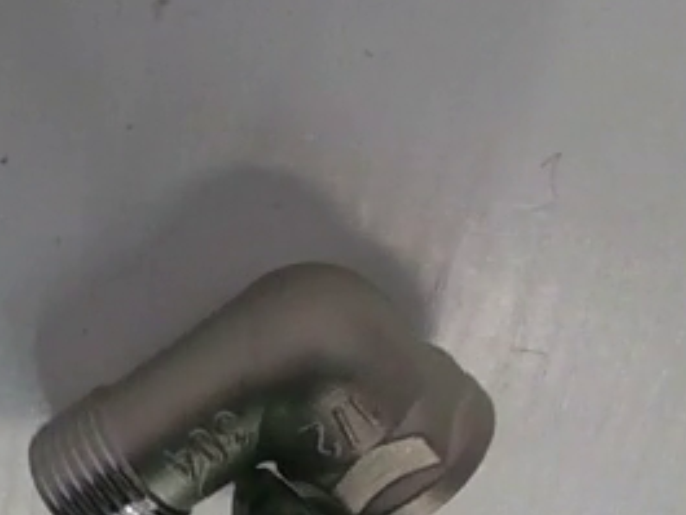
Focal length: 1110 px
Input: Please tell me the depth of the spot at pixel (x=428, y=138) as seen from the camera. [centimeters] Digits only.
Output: 13.7
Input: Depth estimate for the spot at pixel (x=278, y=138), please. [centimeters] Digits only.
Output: 13.3
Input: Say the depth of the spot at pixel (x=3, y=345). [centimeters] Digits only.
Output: 13.6
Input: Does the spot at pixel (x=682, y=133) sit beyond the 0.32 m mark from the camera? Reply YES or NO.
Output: NO
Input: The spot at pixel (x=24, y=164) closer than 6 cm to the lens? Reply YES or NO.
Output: NO
